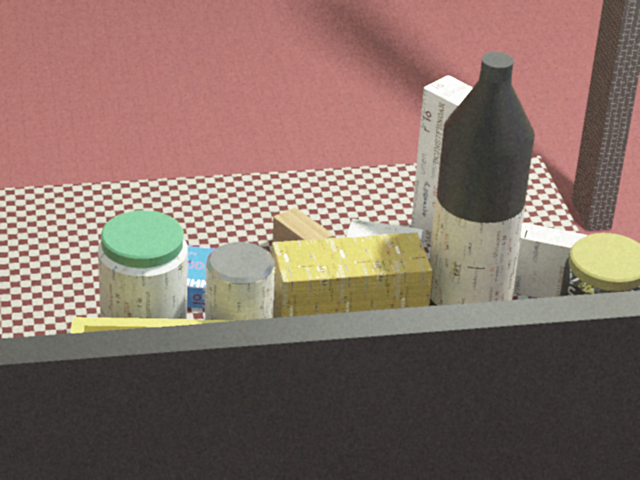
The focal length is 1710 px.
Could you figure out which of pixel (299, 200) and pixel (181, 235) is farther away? From the camera's viewpoint, the farther of pixel (299, 200) and pixel (181, 235) is pixel (299, 200).
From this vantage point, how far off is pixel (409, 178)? Relative to the camera, pixel (409, 178) sits at a depth of 1.99 m.
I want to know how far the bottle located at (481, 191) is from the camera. From where the picture was taken, the bottle located at (481, 191) is about 1.63 m away.
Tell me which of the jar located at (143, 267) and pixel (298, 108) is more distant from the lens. Comparing pixel (298, 108) and the jar located at (143, 267), the more distant object is pixel (298, 108).
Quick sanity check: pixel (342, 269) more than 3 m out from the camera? No
